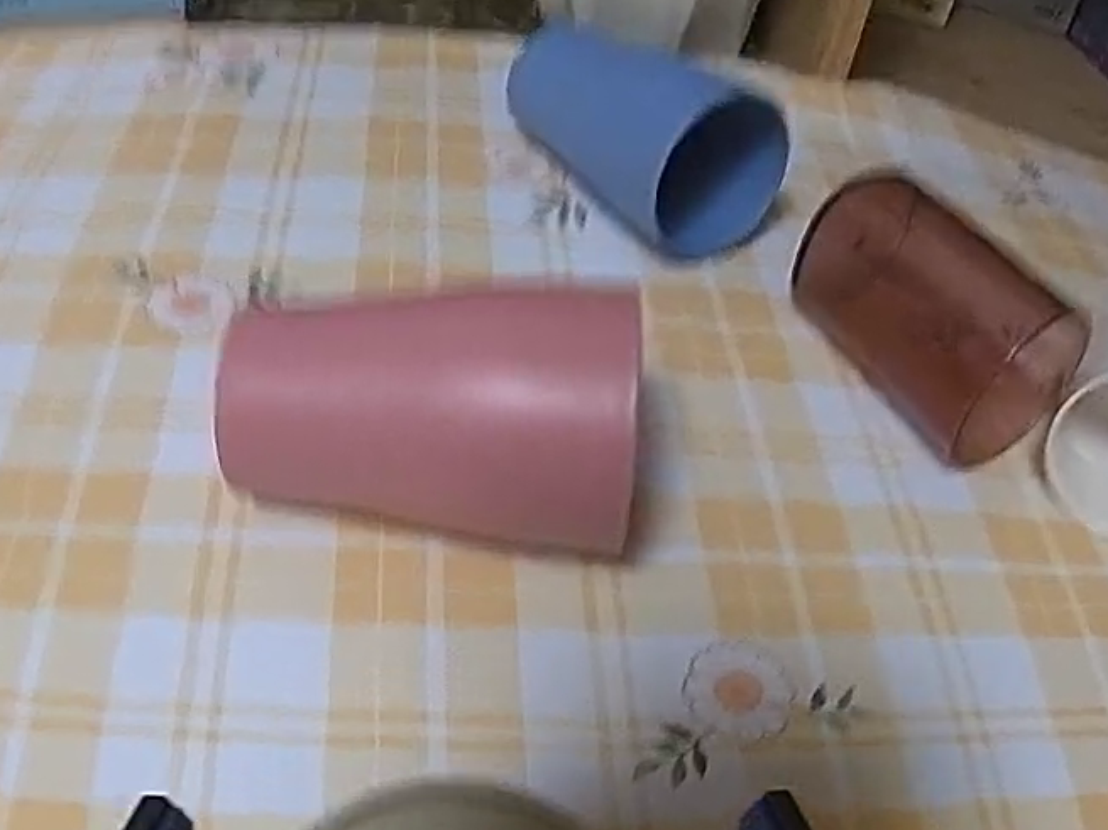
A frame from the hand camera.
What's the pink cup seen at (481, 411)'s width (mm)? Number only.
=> 59
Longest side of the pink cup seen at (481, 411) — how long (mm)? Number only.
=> 104
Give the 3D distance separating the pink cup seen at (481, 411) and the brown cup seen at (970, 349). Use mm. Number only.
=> 166
